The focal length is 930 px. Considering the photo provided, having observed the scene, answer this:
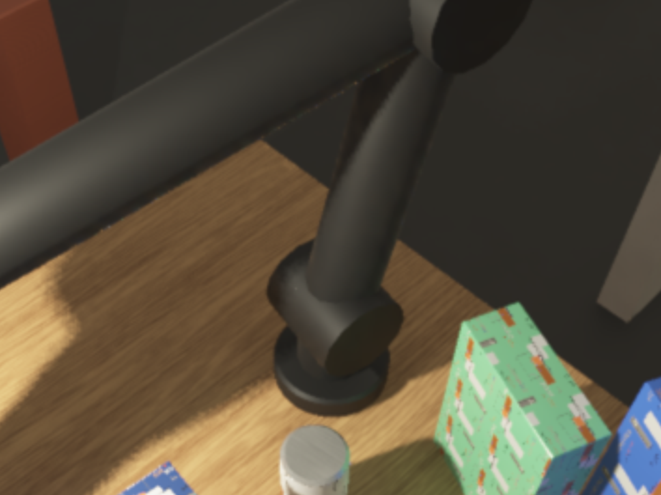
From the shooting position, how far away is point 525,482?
0.808 metres

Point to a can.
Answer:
(314, 479)

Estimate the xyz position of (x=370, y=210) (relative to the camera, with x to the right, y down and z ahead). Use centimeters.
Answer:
(3.5, -3.2, 83.7)

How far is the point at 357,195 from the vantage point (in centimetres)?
83.1

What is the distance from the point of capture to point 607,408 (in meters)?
1.035

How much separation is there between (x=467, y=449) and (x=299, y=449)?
177 millimetres

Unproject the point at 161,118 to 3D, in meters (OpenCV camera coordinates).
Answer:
(-0.121, -0.091, 0.675)

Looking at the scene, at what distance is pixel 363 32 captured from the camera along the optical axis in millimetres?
695

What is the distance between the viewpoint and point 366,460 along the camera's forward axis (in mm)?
982

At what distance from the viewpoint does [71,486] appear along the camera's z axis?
37.37 inches

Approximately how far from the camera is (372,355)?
97.1 cm

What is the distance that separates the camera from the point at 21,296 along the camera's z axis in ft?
3.660
